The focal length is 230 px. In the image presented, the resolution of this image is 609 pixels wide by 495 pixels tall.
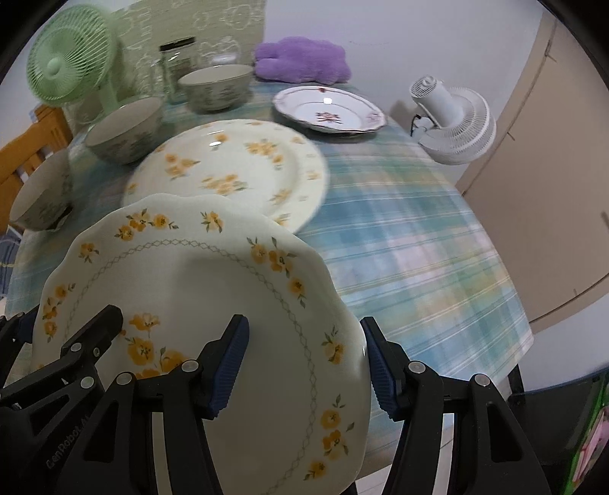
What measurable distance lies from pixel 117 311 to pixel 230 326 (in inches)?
3.11

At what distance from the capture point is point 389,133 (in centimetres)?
33.8

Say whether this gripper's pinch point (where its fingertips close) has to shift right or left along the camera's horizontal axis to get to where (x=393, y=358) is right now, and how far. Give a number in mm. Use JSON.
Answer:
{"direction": "right", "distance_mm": 35}

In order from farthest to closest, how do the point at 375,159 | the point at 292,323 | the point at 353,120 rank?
the point at 353,120
the point at 375,159
the point at 292,323

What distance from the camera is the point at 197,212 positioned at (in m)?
0.127

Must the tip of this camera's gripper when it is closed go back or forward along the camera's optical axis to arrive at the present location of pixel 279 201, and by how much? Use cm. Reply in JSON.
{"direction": "forward", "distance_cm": 7.5}

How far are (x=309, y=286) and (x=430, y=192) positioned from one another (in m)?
0.253

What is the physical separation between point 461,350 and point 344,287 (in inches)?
5.19

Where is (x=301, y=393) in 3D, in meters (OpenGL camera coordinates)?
(-0.001, -0.067, -0.106)

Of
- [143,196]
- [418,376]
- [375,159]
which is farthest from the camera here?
[375,159]

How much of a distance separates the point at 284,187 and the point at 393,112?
0.699 meters

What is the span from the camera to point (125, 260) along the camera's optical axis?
12.2 cm

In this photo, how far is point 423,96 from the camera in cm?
43.3

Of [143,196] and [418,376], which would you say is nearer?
[418,376]

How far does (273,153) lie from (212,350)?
0.220 m

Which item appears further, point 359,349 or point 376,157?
point 376,157

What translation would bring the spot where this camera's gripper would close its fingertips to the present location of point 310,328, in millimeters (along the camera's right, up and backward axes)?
(3, 3, 17)

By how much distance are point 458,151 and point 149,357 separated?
0.728m

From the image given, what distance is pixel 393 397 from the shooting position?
66mm

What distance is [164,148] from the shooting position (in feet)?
0.708

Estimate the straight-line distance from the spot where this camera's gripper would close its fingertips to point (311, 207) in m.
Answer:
0.099

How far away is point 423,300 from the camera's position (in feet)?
0.638

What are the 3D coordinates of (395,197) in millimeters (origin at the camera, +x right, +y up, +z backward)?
(109, 75, -255)

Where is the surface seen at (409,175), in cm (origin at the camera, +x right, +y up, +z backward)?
(14.6, 11.7, -28.2)

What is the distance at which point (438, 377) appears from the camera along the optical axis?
0.066m

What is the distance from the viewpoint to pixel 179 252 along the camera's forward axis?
0.130 meters

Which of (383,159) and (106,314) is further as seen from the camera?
(383,159)
